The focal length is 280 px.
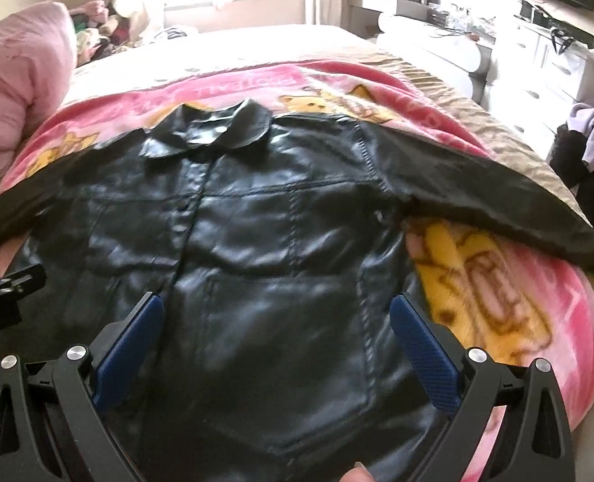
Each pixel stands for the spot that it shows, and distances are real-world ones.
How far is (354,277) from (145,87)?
773 millimetres

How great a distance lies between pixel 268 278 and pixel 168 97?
541mm

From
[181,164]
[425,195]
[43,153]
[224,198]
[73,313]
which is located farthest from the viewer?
[43,153]

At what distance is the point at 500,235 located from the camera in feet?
0.840

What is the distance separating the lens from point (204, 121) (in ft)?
1.385

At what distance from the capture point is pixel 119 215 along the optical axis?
0.283 metres

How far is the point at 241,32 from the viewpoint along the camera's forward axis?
44.22 inches

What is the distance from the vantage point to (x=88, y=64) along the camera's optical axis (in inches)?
43.37

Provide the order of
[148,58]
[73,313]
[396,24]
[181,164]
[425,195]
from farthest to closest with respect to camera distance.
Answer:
[396,24] → [148,58] → [181,164] → [425,195] → [73,313]

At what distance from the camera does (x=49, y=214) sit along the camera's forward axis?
268 millimetres

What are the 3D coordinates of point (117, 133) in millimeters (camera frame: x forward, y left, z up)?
(435, 354, 209)

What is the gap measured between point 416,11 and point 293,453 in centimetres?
241.8

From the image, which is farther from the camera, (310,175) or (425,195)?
(310,175)

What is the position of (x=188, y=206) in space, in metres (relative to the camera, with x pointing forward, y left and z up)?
(0.292, 0.121, 0.038)

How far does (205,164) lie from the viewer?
1.126 feet

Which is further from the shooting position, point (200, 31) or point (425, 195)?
point (200, 31)

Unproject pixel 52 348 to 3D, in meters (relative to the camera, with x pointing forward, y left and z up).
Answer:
(0.162, 0.215, -0.105)

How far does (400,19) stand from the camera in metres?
1.409

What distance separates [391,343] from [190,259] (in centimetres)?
19.0

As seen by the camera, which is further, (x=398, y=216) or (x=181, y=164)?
(x=181, y=164)

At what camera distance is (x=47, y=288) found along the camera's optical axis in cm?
20.4

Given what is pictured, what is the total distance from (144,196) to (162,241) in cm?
9.2

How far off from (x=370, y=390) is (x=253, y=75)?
672 mm
